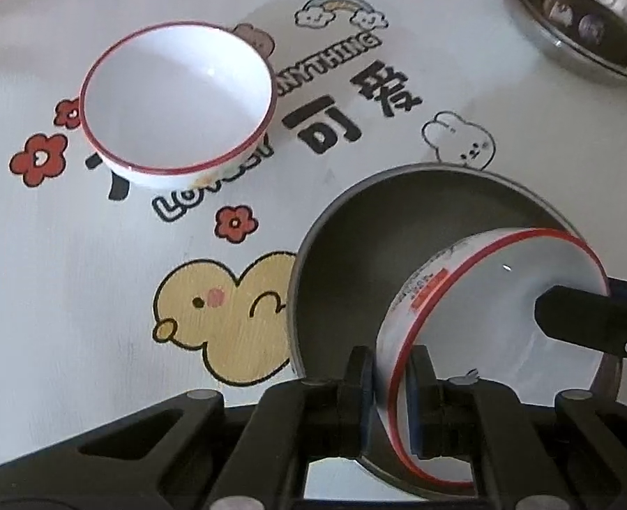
Can you estimate how far the surface at x=277, y=291 is from the surface at x=406, y=199 (centimetres)? Round it. -> Roughly 7 centimeters.
Tell me which of the surface at x=162, y=364 and the surface at x=300, y=23 sits nearer to the lens. -> The surface at x=162, y=364.
If I'm looking through this camera, how far away is the surface at x=277, y=291 (centimetres)? Round it. -> Roughly 22 centimeters.
Is the gap between the camera and the surface at x=406, y=199 smaller than 9 centimeters? (yes/no) -> No.
